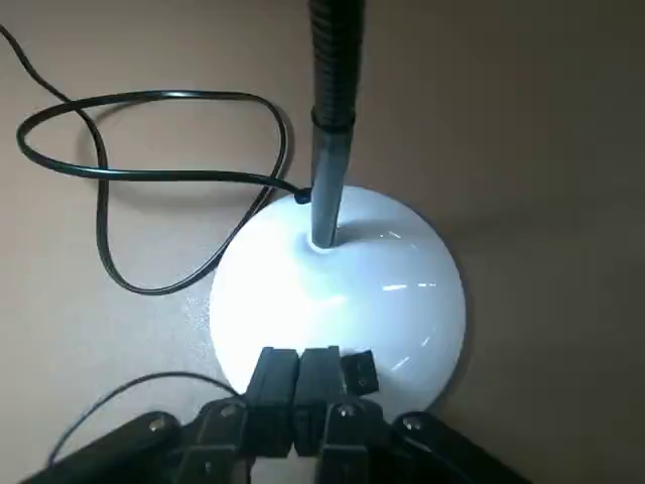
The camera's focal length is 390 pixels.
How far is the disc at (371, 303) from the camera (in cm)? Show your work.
Physical size: about 13.9 cm
Endpoints: (216, 274), (465, 321)
Size in the image = sqrt((465 - 216)^2 + (321 - 274)^2) = 253 px
Depth = focal length * physical size / size in the image = 390 * 13.9 / 253 = 21.4 cm
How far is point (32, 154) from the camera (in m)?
0.18
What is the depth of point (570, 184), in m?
0.24
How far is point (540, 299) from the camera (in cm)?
22.3
